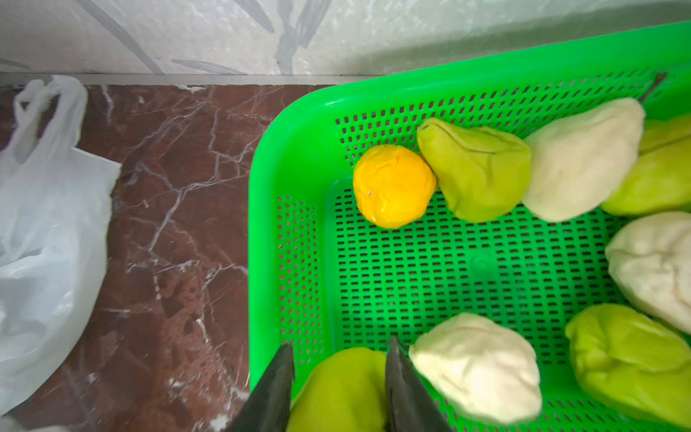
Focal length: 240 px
In this photo, of the point at <336, 147> and the cream pear @ <475, 366>, the more distant one is the point at <336, 147>.
The orange fruit @ <393, 186> is at a depth of 19.2cm.
From where the picture was taken, the point at <55, 271> is about 27.8cm away.
